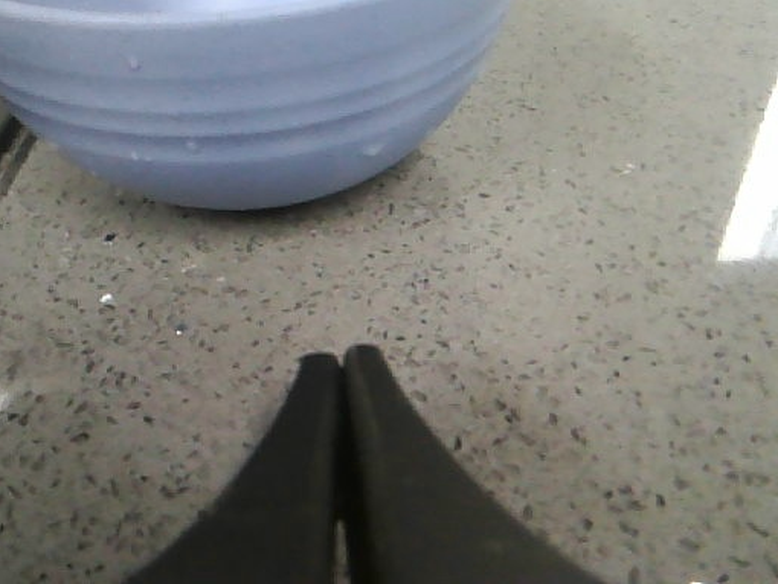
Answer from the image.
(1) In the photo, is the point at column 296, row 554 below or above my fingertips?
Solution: below
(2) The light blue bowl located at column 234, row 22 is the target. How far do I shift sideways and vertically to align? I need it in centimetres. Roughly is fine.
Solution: left by 2 centimeters and up by 5 centimeters
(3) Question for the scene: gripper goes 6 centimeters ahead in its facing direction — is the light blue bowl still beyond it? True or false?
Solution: false
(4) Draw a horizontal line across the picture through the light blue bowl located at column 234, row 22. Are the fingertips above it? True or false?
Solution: false
